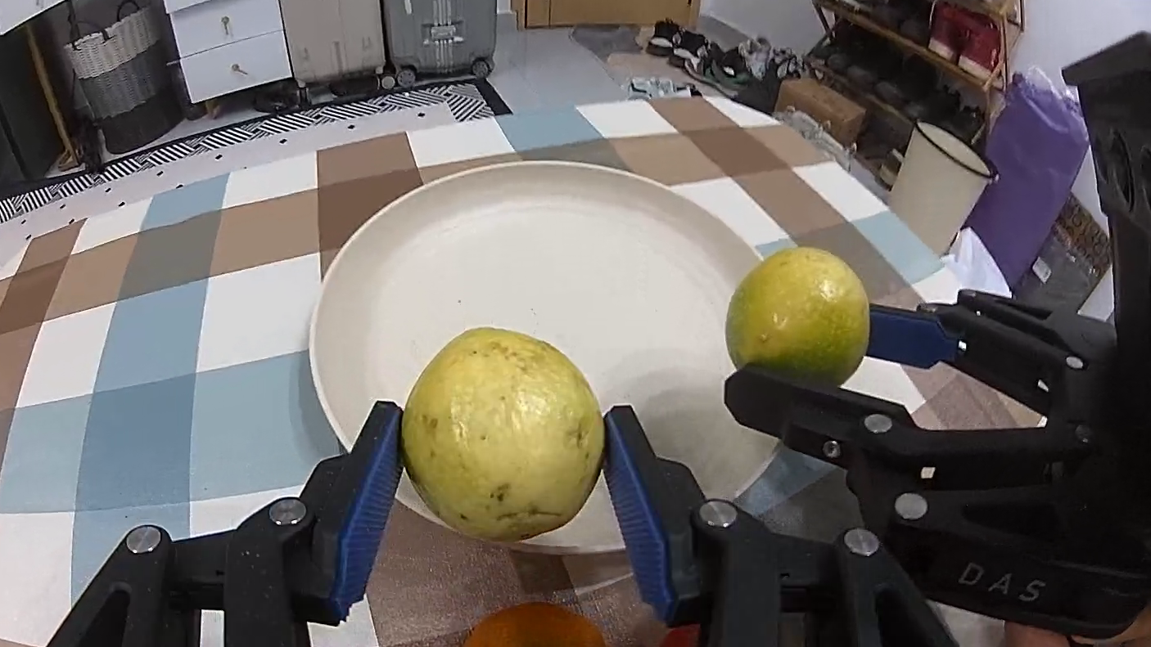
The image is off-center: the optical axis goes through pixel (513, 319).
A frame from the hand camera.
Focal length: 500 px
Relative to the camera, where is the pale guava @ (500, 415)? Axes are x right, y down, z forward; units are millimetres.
(0, 26, 98)
